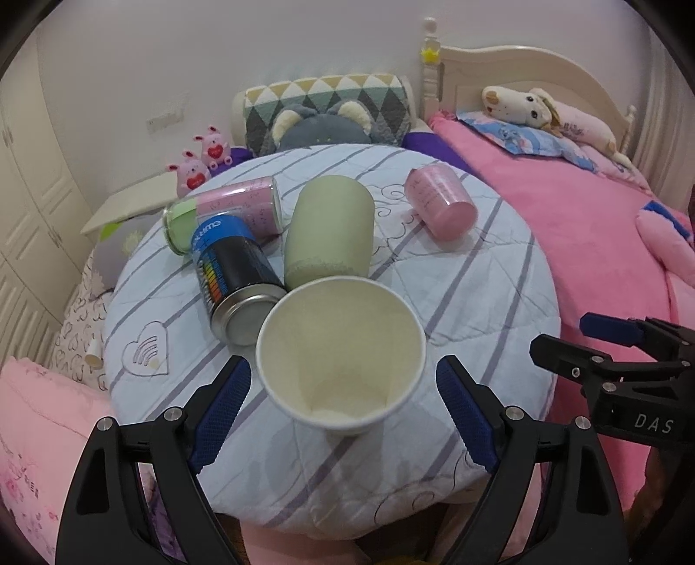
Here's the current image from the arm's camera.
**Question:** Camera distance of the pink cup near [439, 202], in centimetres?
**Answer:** about 23.8 centimetres

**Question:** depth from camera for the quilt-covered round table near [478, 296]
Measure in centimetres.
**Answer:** about 21.4 centimetres

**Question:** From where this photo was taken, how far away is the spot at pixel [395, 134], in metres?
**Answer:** about 0.901 metres

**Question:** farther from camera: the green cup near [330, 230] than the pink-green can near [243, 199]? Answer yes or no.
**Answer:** no

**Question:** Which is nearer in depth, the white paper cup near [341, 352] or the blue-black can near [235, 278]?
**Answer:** the white paper cup

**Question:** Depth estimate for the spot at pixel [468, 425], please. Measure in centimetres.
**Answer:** about 7.5 centimetres

